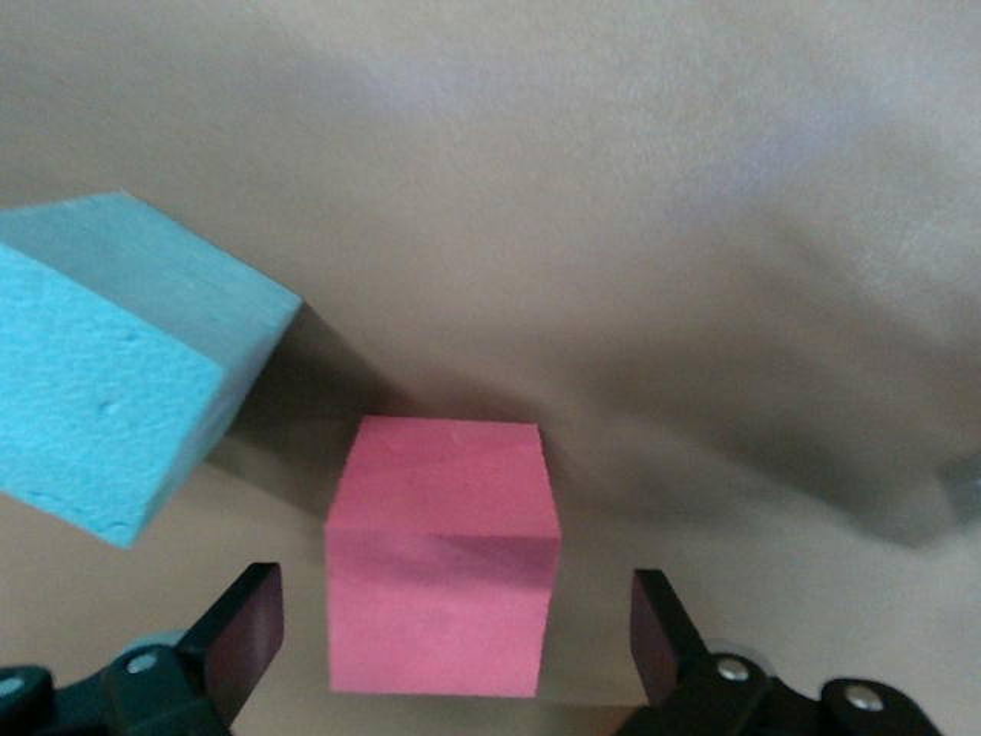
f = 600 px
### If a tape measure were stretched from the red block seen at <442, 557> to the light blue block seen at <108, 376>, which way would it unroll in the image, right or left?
Left

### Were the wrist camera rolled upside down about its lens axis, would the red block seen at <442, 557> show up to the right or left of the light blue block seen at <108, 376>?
Left

